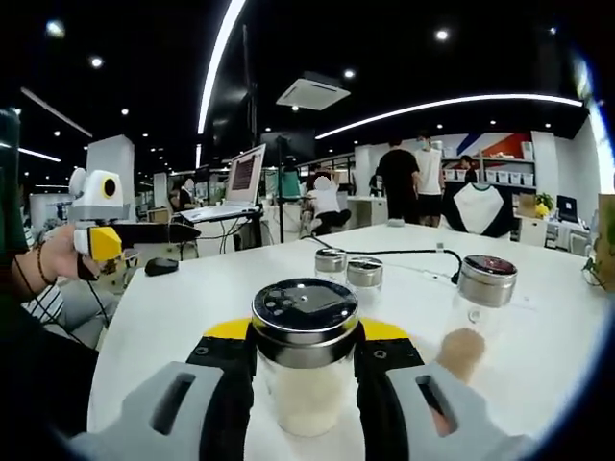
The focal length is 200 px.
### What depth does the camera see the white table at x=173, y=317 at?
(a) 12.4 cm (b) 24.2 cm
b

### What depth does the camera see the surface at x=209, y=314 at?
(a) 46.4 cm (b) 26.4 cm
b

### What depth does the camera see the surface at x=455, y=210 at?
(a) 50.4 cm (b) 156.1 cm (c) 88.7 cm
c

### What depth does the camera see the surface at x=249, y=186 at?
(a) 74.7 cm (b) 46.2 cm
a

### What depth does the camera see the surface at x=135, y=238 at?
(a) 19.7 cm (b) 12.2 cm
a

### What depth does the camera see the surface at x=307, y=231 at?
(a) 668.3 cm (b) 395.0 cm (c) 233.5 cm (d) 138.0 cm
c

